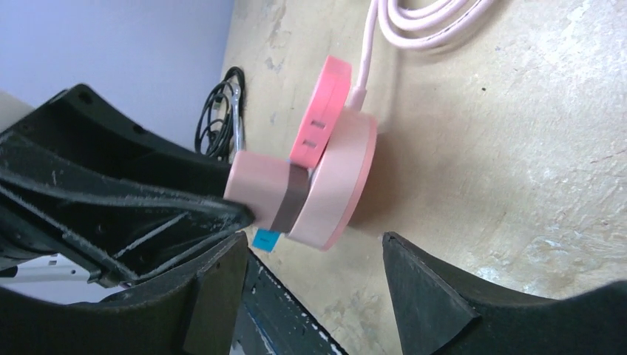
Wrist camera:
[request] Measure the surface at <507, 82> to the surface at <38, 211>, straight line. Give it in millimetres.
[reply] Around 245 millimetres.
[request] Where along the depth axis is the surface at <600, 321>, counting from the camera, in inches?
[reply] It's 1.5 inches away.
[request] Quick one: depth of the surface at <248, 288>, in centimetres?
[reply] Maybe 41.5 centimetres.
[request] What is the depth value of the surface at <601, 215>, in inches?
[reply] Roughly 5.1 inches from the viewpoint.
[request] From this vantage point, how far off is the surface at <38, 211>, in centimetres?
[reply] I'd say 15.2 centimetres.
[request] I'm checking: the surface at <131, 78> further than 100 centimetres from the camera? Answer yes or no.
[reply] No
